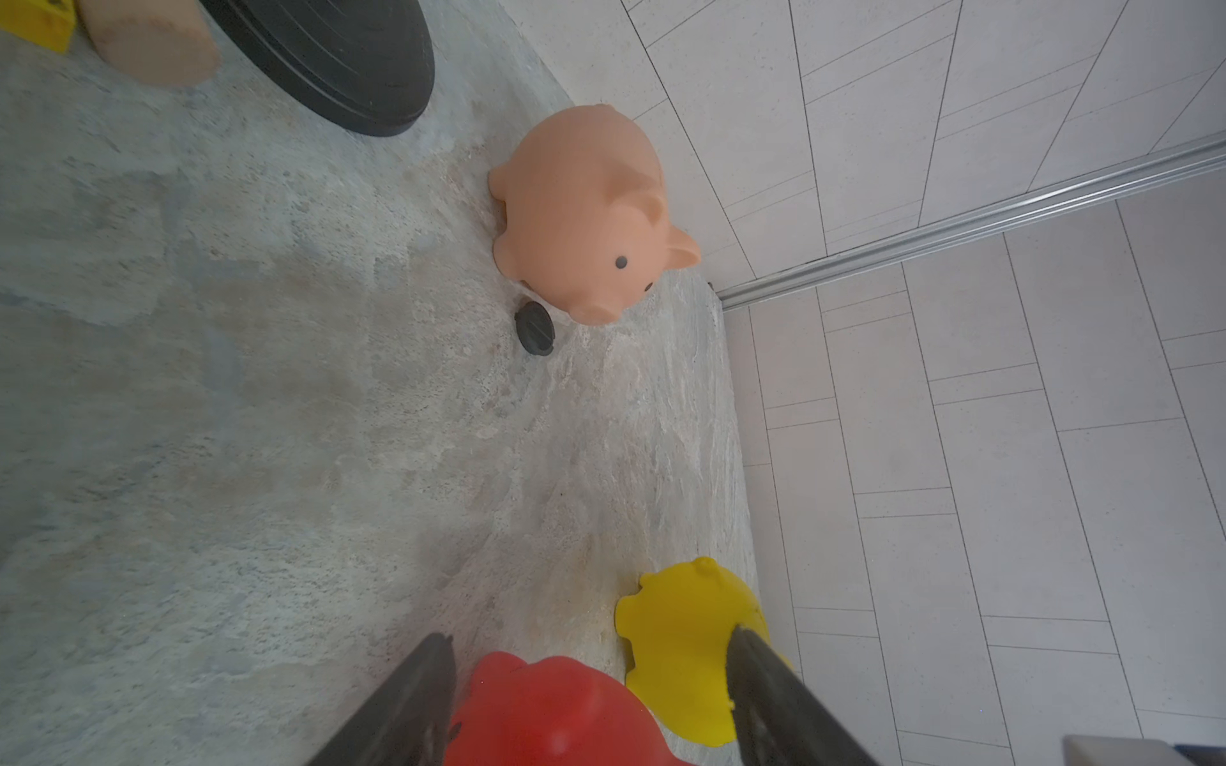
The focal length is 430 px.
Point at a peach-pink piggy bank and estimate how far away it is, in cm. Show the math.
Location: (589, 243)
Edge pixels: (503, 274), (659, 164)
Span in the image = sqrt((659 - 503)^2 + (274 - 164)^2) = 191 px
True span ≈ 10.9 cm
Distance = focal length * true span / span in the image = 430 * 10.9 / 191 = 24.5 cm
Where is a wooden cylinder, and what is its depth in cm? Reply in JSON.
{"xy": [151, 38], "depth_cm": 12.2}
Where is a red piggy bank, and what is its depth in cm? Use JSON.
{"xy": [546, 713], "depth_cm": 14.5}
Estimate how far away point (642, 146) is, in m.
0.24
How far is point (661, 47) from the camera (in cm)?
39.1
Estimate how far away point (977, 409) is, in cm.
65.4
